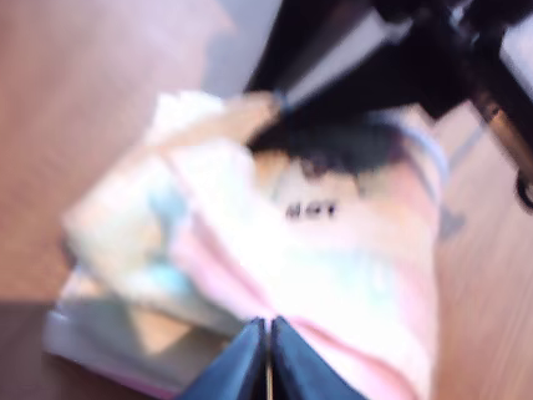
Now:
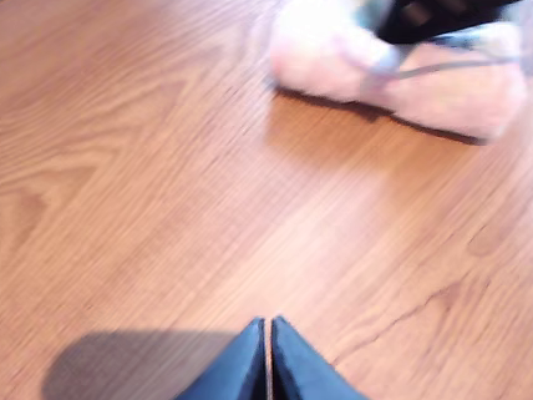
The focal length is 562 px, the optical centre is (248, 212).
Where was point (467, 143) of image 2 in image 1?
hidden
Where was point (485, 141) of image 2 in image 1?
hidden
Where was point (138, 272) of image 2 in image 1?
out of view
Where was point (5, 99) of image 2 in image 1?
out of view
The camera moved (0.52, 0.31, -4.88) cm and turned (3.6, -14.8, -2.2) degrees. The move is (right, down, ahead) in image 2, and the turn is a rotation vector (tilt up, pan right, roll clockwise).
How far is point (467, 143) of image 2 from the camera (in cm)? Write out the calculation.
Match in image 1: hidden, so can't triangulate
Depth by eye ≈ 30.3 cm
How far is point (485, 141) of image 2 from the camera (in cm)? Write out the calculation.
Match in image 1: hidden, so can't triangulate
Depth by eye ≈ 30.4 cm
